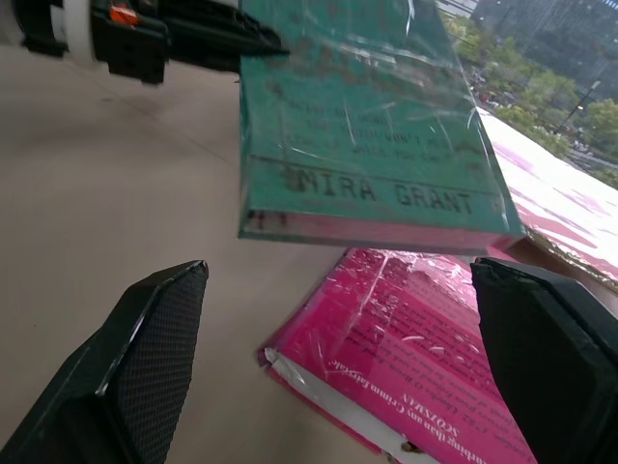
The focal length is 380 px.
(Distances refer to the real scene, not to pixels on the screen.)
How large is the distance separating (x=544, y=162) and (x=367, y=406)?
1.606ft

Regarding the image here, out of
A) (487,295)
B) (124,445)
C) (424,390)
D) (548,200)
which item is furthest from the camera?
(548,200)

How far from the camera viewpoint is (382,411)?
0.194 meters

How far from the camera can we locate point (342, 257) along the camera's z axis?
0.273 metres

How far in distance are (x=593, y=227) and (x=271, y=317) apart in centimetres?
38.0

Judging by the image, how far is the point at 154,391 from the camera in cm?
6.9

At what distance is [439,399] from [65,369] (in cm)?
19.5

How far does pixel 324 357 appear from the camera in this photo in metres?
0.207

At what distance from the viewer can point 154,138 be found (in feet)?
1.117

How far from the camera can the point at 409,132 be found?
189mm

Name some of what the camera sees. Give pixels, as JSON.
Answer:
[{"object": "lifted book", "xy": [367, 135]}]

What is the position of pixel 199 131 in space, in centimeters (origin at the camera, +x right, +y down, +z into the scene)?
(-10.3, -9.9, 37.5)

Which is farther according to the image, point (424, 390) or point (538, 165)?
point (538, 165)

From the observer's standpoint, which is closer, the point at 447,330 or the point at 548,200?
the point at 447,330

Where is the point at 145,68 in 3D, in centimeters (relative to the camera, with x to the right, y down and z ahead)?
(-9.3, -9.6, 22.0)

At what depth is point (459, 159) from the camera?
0.191m

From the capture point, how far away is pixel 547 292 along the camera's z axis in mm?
74

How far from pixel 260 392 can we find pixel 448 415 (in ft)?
0.329
